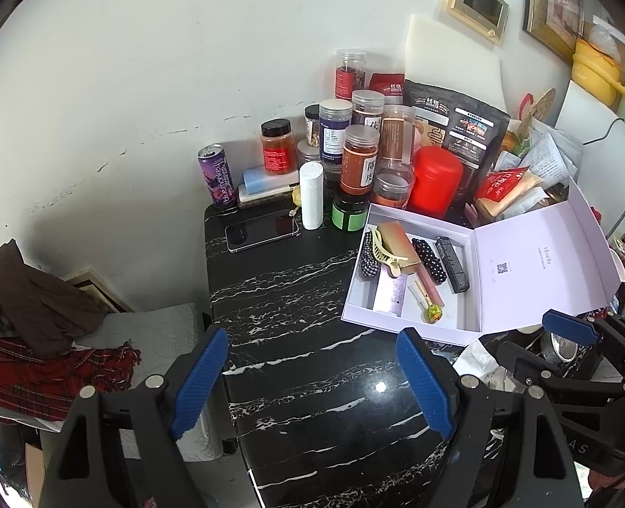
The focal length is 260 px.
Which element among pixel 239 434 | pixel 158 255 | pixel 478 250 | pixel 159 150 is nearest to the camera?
pixel 239 434

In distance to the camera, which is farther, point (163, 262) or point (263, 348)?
point (163, 262)

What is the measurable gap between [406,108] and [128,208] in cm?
63.5

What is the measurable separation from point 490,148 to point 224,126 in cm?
54.7

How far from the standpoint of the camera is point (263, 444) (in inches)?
11.16

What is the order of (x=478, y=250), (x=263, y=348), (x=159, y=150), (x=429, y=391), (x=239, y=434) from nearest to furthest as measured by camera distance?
(x=429, y=391) < (x=239, y=434) < (x=263, y=348) < (x=478, y=250) < (x=159, y=150)

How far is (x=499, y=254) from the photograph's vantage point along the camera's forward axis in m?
0.36

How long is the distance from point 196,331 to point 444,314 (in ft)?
2.14

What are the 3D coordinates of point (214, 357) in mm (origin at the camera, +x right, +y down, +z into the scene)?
(-40, 42, 93)

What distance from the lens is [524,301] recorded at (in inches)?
11.17

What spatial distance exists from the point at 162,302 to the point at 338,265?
702 millimetres

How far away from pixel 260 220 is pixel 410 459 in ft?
1.69

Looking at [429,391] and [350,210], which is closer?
[429,391]

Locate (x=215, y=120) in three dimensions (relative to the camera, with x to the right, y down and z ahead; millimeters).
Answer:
(-192, -267, 437)

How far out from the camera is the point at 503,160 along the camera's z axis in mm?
516

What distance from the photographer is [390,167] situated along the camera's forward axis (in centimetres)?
42.5

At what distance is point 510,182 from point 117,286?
1.14 meters

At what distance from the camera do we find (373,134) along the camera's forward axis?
383 millimetres

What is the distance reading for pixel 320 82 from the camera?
438 mm

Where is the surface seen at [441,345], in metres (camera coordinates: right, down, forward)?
(0.212, 0.149, 0.365)

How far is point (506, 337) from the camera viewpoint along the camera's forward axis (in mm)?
360

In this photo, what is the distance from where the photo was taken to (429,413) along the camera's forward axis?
70 mm

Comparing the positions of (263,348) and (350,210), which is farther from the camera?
(350,210)
